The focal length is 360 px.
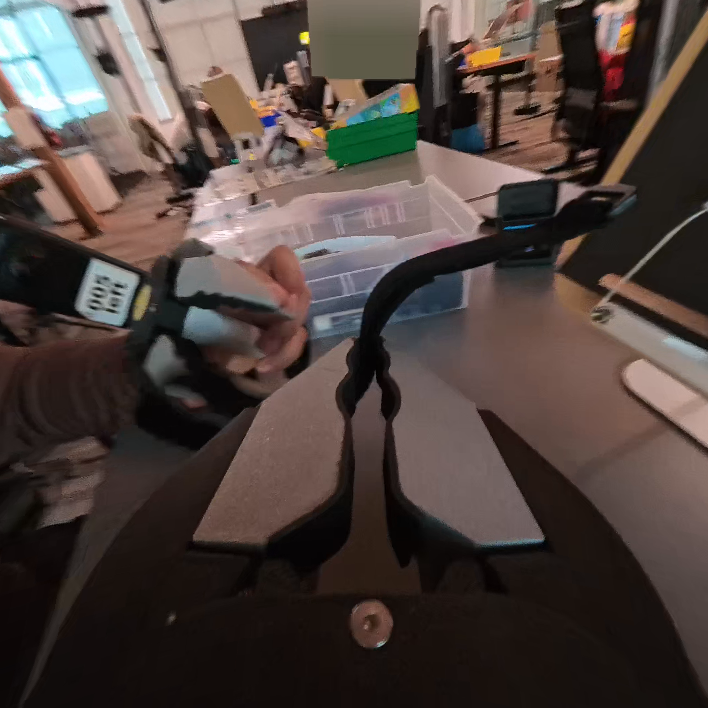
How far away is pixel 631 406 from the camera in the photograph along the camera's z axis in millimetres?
273

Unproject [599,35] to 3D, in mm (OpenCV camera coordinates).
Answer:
(1558, -1992, 2324)

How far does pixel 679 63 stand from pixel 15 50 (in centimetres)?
722.1

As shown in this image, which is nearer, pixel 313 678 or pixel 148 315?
pixel 313 678

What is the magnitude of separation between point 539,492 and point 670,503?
0.736 feet

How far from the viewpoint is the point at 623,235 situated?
0.779 ft

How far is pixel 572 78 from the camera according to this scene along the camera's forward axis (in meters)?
2.183

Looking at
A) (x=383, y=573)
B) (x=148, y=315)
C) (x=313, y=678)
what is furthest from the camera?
(x=148, y=315)

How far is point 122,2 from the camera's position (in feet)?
16.744

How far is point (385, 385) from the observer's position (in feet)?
0.346

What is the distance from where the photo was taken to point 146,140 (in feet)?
12.401

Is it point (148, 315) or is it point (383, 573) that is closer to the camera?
point (383, 573)

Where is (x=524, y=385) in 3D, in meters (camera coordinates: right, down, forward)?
(0.153, 0.029, 0.313)

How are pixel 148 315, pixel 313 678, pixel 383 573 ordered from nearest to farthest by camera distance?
pixel 313 678 < pixel 383 573 < pixel 148 315

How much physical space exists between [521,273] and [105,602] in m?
0.504

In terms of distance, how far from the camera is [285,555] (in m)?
0.063

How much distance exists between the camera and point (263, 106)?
4177 millimetres

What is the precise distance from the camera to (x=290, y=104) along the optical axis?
435.6 centimetres

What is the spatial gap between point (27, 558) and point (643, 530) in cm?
64.9

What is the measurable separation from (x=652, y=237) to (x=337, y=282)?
0.266 m

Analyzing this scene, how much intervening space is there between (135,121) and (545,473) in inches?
181.71

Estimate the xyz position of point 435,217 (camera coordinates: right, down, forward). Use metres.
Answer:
(0.120, -0.194, 0.527)

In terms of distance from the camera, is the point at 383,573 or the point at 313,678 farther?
the point at 383,573
